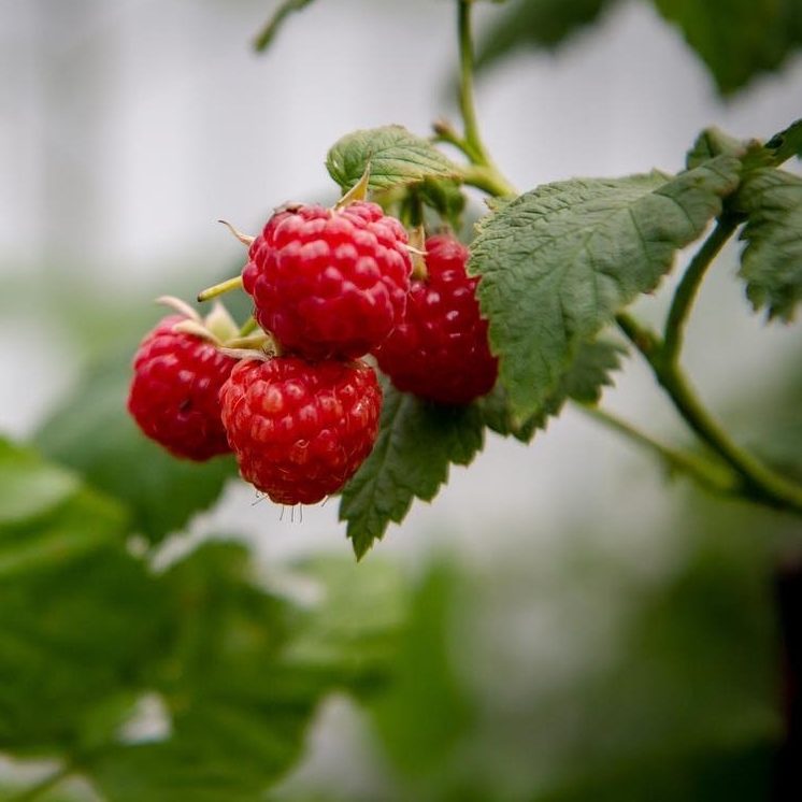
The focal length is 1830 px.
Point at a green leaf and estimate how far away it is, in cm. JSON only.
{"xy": [581, 263], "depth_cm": 21.2}
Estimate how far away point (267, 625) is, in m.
0.323
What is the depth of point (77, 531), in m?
0.286
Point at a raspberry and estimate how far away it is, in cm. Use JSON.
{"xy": [442, 333], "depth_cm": 22.7}
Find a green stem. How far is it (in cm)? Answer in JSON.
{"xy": [668, 454], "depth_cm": 29.3}
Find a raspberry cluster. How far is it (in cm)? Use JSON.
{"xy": [315, 352], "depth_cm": 21.7}
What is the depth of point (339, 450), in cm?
21.7
